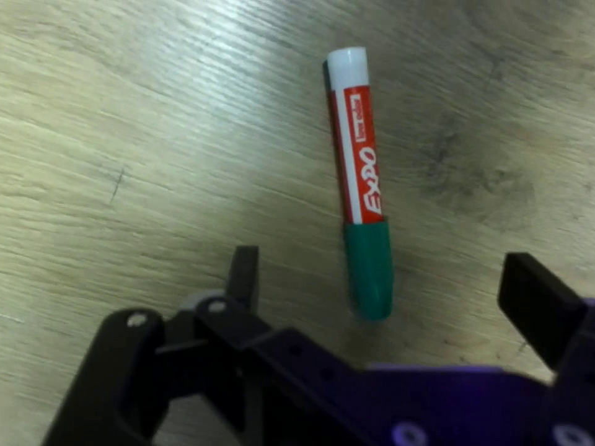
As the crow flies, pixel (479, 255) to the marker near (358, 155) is 9cm.
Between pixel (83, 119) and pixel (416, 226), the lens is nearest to pixel (83, 119).
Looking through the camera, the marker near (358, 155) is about 21cm away.
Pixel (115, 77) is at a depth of 20cm.
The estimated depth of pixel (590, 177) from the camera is 25cm.
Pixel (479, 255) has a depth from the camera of 25cm.
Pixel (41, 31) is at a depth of 20cm.
